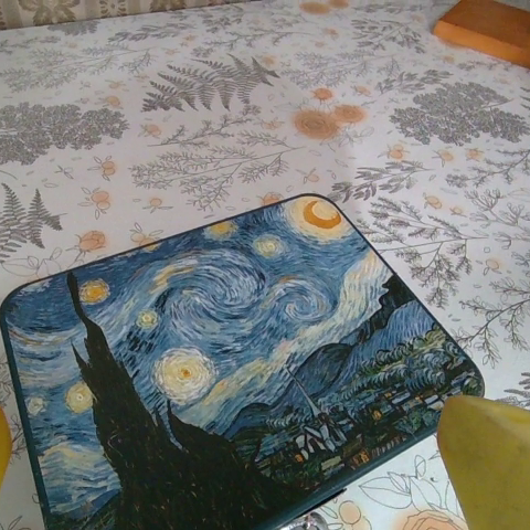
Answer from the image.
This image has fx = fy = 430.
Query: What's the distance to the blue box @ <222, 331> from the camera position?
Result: 7.1 inches
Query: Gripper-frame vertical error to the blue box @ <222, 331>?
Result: 1.3 inches down
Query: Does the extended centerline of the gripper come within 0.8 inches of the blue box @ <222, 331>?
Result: No
